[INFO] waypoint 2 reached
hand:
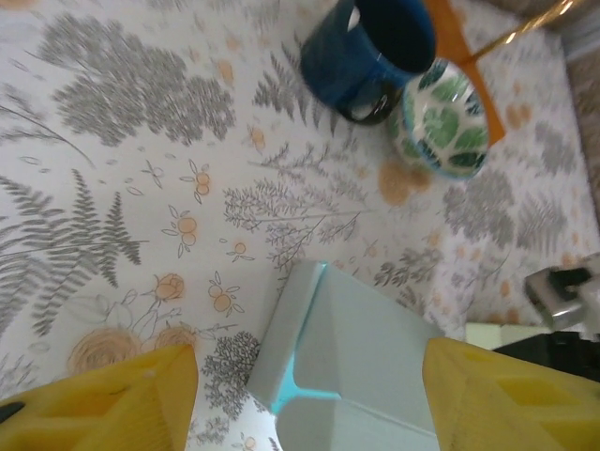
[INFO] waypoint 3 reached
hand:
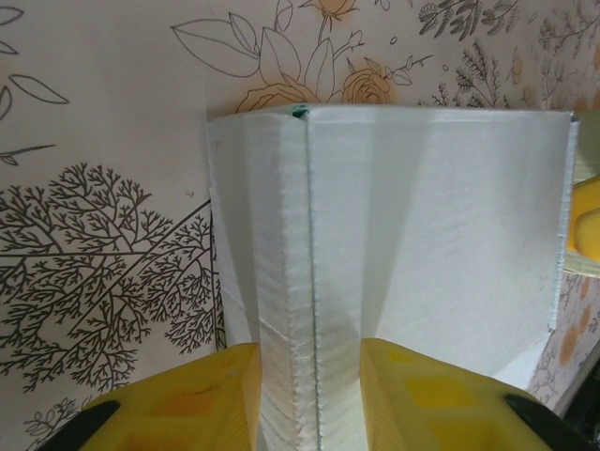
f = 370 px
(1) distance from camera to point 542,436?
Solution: 0.053m.
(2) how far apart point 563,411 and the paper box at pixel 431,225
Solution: 0.389m.
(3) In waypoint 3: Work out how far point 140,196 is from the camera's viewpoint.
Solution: 0.095m.
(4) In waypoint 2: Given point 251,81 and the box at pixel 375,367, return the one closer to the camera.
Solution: The box at pixel 375,367.
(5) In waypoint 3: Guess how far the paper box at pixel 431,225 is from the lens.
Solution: 0.104m.
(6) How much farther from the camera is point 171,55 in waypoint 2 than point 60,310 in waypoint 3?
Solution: 0.185m.
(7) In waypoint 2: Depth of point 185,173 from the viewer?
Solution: 0.265m.
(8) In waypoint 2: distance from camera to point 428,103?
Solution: 0.395m.
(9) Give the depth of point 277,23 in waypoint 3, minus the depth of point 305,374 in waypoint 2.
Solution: -0.104m.
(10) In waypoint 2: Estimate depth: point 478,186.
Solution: 0.455m.
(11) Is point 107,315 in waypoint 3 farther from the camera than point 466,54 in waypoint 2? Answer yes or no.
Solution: No.
